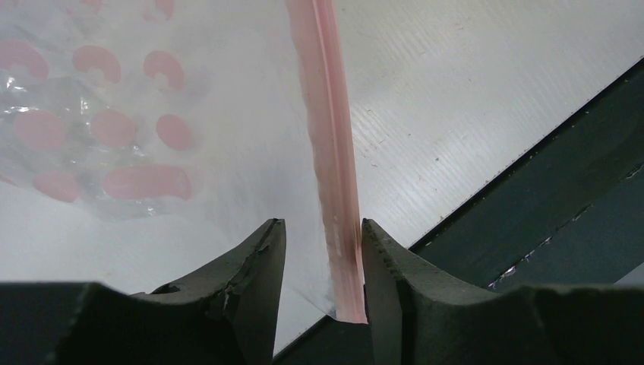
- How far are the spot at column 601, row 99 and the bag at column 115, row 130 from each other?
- about 367 millimetres
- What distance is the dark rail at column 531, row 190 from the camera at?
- about 256 millimetres
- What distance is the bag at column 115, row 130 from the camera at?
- about 245 millimetres
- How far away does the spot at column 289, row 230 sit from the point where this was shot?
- about 257 millimetres
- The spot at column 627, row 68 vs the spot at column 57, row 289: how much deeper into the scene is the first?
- about 207 millimetres
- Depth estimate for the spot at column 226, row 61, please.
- about 237 millimetres
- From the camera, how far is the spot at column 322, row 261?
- about 261 millimetres
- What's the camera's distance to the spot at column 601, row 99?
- about 246 millimetres
